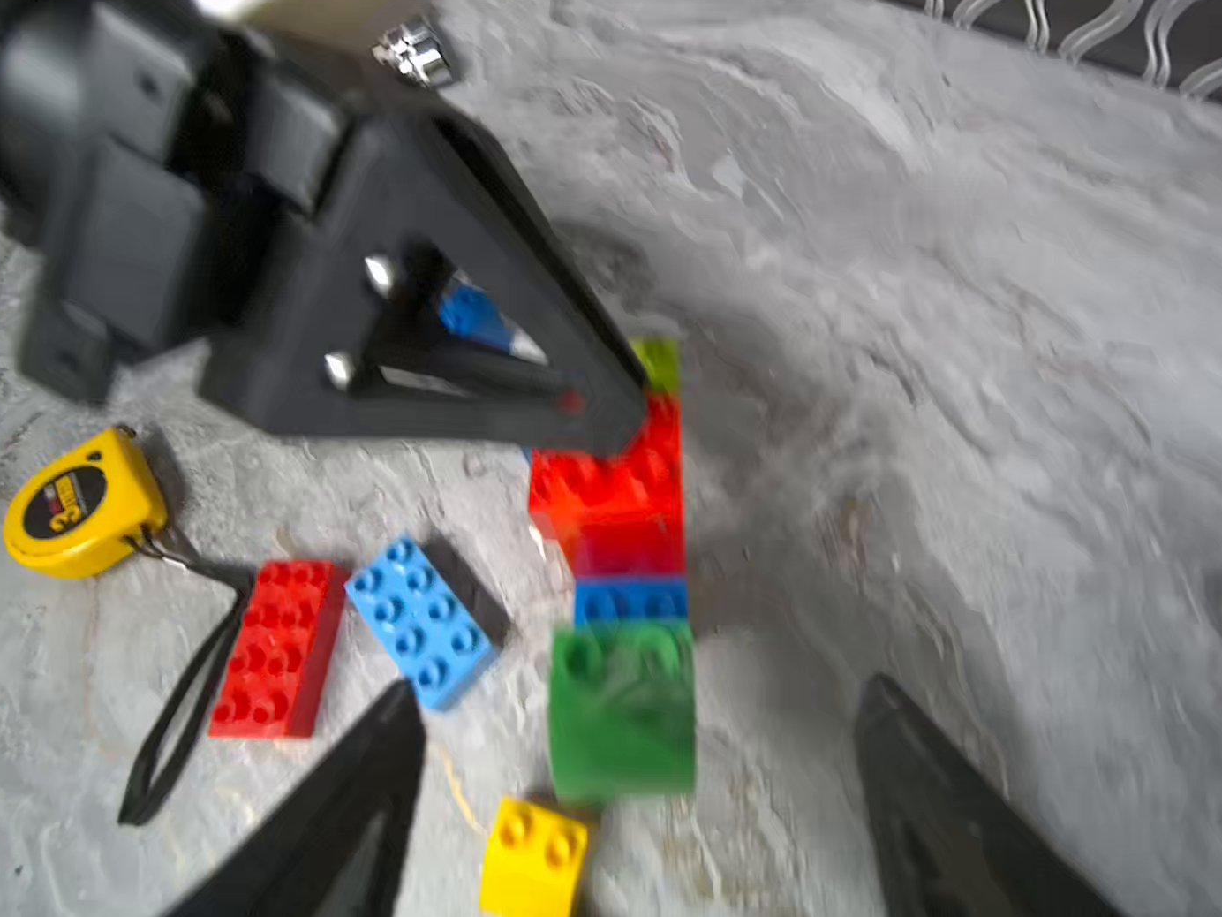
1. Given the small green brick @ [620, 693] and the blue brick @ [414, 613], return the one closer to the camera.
The small green brick
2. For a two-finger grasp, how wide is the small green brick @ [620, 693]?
~0.032 metres
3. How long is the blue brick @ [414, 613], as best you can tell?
~0.064 metres
